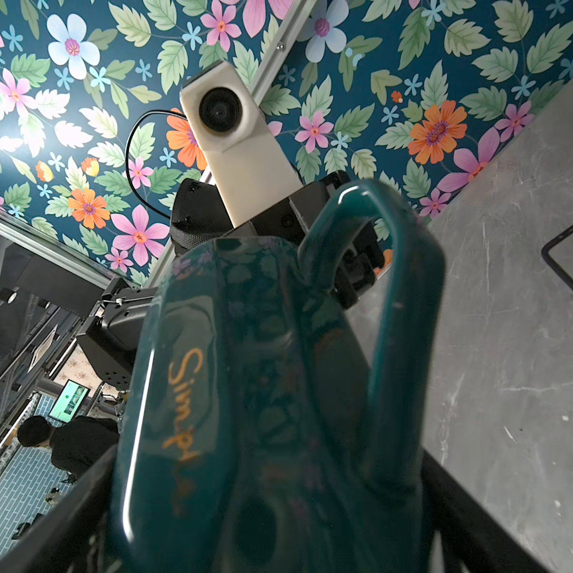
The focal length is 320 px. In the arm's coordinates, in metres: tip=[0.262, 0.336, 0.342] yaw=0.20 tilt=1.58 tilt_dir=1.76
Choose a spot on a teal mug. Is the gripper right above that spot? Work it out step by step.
Teal mug: pixel (266, 474)
Going straight down, the gripper lands: right of the picture
Offset right in the picture ≈ 0.022 m (measured in the arm's xy plane; from this camera angle, the point appears left of the landing spot)
Offset up in the picture ≈ -0.023 m
Picture right, in the arm's axes = (cos(yaw), sin(yaw)) = (cos(0.20), sin(0.20)) = (0.980, 0.199)
Picture up, in the arm's axes = (-sin(yaw), cos(yaw)) = (-0.199, 0.980)
Move = offset right × picture right + offset up × picture up = 0.022 × (0.980, 0.199) + (-0.023) × (-0.199, 0.980) = (0.026, -0.018) m
Goal = tip + move = (0.262, 0.336) + (0.026, -0.018) = (0.288, 0.318) m
Length of the move = √(0.026² + (-0.018)²) = 0.032 m
Lined up (within 0.02 m)? 0.032 ≥ 0.02, so no
